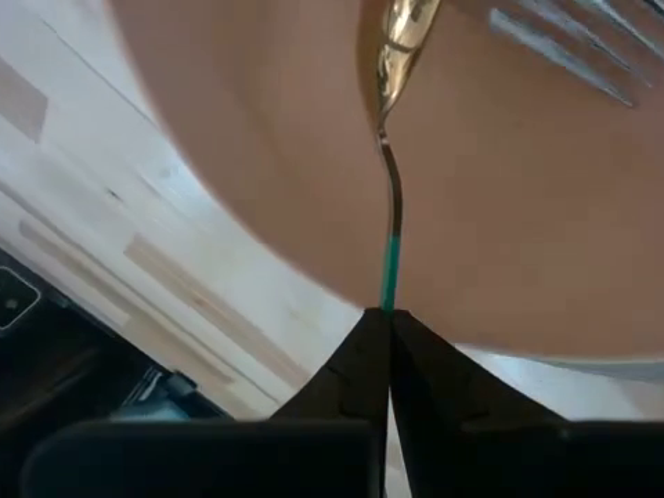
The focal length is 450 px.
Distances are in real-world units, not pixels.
[INFO] Euclidean distance point (x=235, y=284) to point (x=430, y=346): 20.9cm
[INFO] distance from camera to point (x=248, y=376): 36.5cm
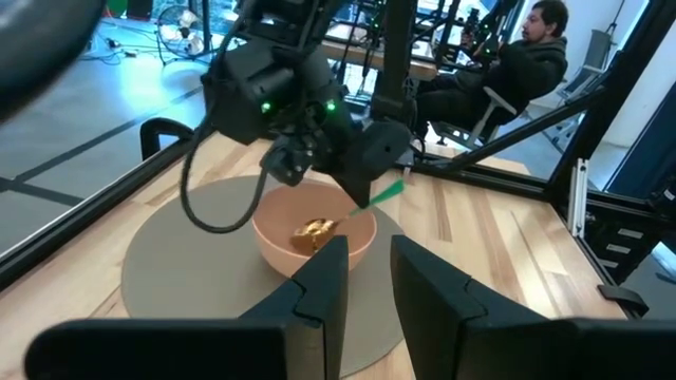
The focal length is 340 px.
[INFO] Euclidean distance point (x=571, y=176) to point (x=301, y=83): 61.3cm
[INFO] distance from camera to point (x=238, y=90): 27.6cm
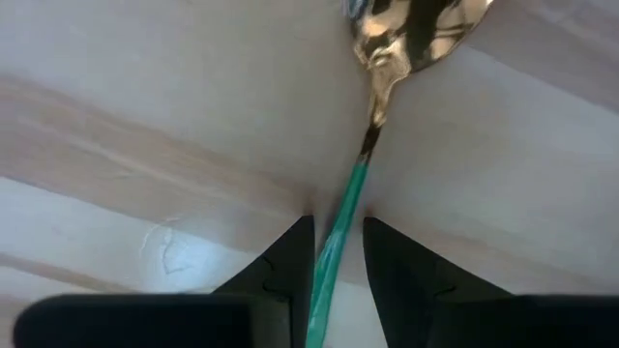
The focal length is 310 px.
[INFO] Euclidean distance the shiny bowl near (x=416, y=28) to point (x=231, y=25): 4.5cm
[INFO] distance from camera to the shiny bowl near (x=416, y=28): 7.5cm
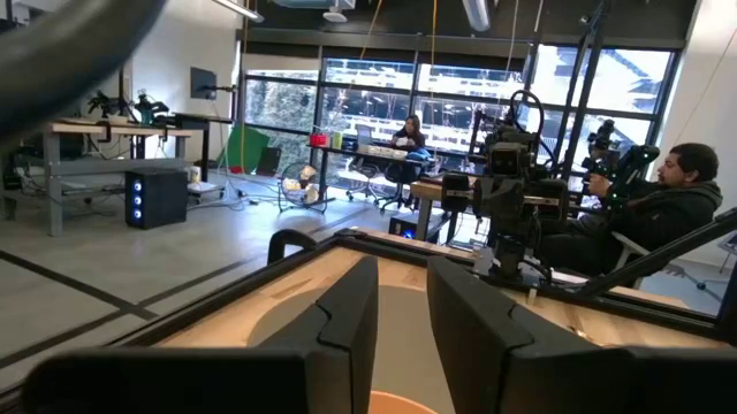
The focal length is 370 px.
[INFO] Euclidean distance point (x=25, y=179) to the person near (x=674, y=207): 464.9cm
[INFO] distance from camera to the person near (x=674, y=207): 181.5cm
